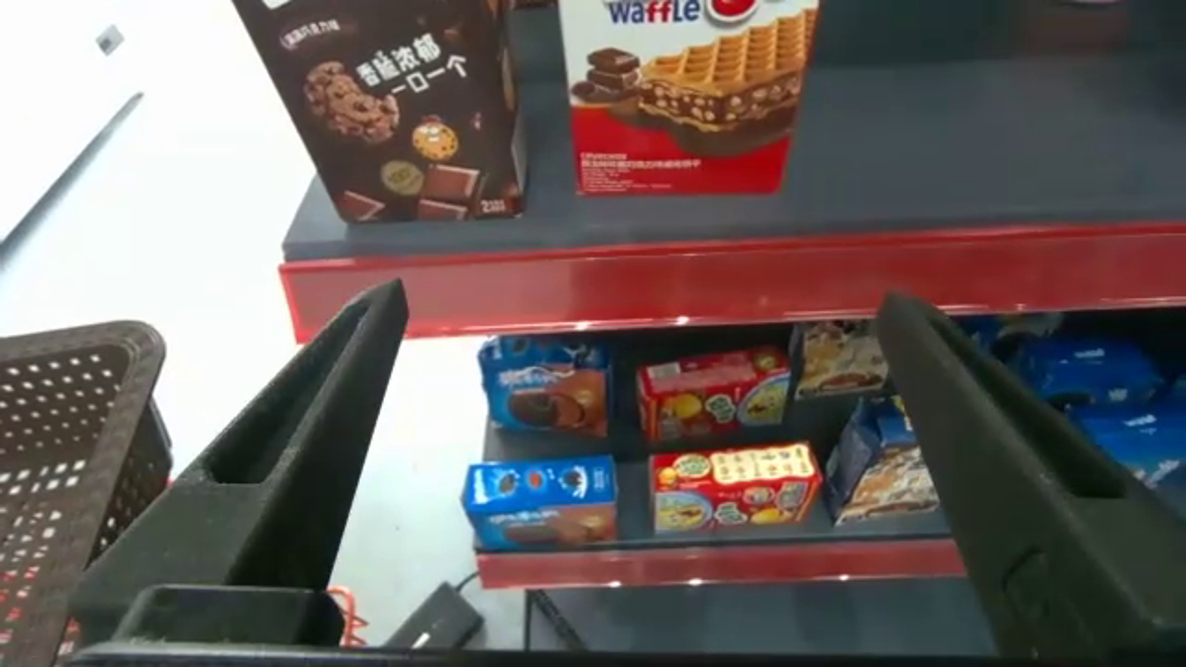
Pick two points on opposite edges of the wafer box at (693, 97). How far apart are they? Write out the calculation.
Physical size ≈ 8.9 cm
Endpoints: (569, 97), (801, 97)
Apparent size = 801 − 569 = 232 px
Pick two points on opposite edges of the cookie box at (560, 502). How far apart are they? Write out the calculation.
Physical size ≈ 12.7 cm
Endpoints: (464, 508), (615, 499)
Apparent size = √((615 − 464)² + (508 − 499)²) = 151 px
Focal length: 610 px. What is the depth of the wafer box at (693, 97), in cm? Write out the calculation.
Distance = focal length × physical size ÷ apparent size = 610 × 8.9 ÷ 232 = 23.4 cm
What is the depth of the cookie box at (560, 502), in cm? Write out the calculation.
Distance = focal length × physical size ÷ apparent size = 610 × 12.7 ÷ 151 = 51.3 cm
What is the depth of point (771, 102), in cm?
23.5
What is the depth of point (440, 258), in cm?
25.5
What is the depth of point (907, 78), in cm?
33.3
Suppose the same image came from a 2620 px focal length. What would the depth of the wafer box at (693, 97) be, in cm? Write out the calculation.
Distance = focal length × physical size ÷ apparent size = 2620 × 8.9 ÷ 232 = 100.5 cm
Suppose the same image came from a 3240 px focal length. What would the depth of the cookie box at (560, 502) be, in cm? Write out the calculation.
Distance = focal length × physical size ÷ apparent size = 3240 × 12.7 ÷ 151 = 272.5 cm
